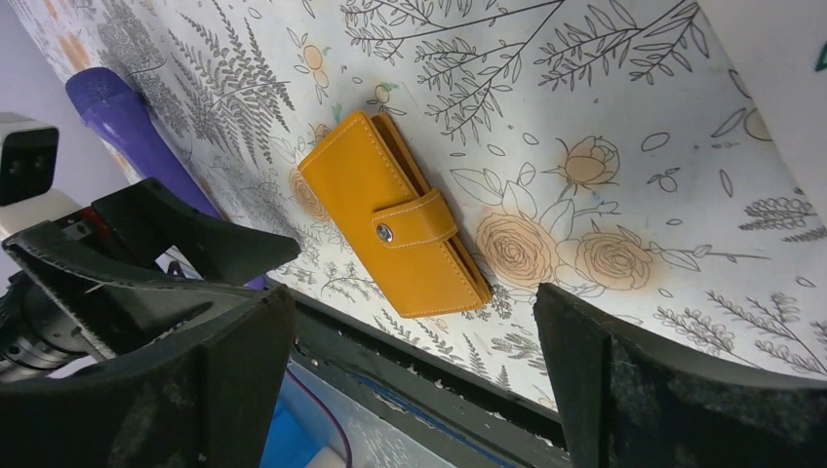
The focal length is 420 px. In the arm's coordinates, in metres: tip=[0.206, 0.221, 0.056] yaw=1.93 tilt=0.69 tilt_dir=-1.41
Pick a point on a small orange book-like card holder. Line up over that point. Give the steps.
Small orange book-like card holder: pixel (388, 212)
Going straight down, the gripper lands at: (494, 215)
Offset right in the image ≈ -0.043 m
Offset up in the image ≈ -0.007 m
Image right, in the arm's axes = (cos(yaw), sin(yaw)) = (cos(1.93), sin(1.93)) = (-0.352, 0.936)
Image up, in the arm's axes = (-sin(yaw), cos(yaw)) = (-0.936, -0.352)
Move = offset right × image right + offset up × image up = -0.043 × (-0.352, 0.936) + (-0.007) × (-0.936, -0.352) = (0.022, -0.038) m
Target = tip + move = (0.206, 0.221) + (0.022, -0.038) = (0.228, 0.183) m
Distance to move = √(0.022² + (-0.038)²) = 0.044 m
Lined up to begin with (within 0.02 m)? 0.044 ≥ 0.02, so no
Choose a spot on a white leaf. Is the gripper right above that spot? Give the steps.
White leaf: pixel (558, 216)
Going straight down, the gripper lands at: (494, 215)
Offset right in the image ≈ 0.026 m
Offset up in the image ≈ 0.013 m
Image right, in the arm's axes = (cos(yaw), sin(yaw)) = (cos(1.93), sin(1.93)) = (-0.352, 0.936)
Image up, in the arm's axes = (-sin(yaw), cos(yaw)) = (-0.936, -0.352)
Move = offset right × image right + offset up × image up = 0.026 × (-0.352, 0.936) + 0.013 × (-0.936, -0.352) = (-0.021, 0.020) m
Target = tip + move = (0.206, 0.221) + (-0.021, 0.020) = (0.185, 0.241) m
Distance to move = √((-0.021)² + 0.020²) = 0.029 m
Lined up (within 0.02 m)? 0.029 ≥ 0.02, so no
